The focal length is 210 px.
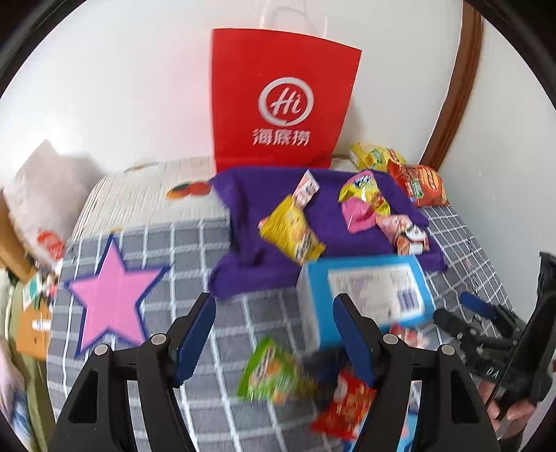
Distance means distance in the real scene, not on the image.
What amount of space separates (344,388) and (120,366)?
0.620ft

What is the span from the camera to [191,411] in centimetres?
15.1

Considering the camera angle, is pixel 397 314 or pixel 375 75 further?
pixel 375 75

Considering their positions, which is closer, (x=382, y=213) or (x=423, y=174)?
(x=382, y=213)

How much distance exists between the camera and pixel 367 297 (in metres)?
0.194

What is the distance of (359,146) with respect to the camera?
1.476 feet

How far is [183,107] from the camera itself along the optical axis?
13.14 inches

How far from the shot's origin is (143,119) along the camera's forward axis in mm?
321

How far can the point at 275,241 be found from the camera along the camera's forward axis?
28.0 centimetres

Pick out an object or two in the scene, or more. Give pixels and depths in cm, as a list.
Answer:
- snack packets (292, 231): 25.5 cm
- pink star (111, 289): 21.8 cm
- purple towel (323, 223): 32.6 cm
- checked bed cover (195, 243): 27.9 cm

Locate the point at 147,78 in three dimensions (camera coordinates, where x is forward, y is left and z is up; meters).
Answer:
(0.258, 0.237, 0.305)

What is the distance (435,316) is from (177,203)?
38.8cm

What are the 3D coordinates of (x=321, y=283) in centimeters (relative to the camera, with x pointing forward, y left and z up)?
(20.1, -4.6, -4.1)

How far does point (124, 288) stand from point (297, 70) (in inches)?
14.98

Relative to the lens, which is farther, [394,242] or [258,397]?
[394,242]

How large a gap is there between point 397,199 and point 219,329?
379mm

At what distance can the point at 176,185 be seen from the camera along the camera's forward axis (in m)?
0.360

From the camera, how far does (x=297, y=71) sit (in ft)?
0.764
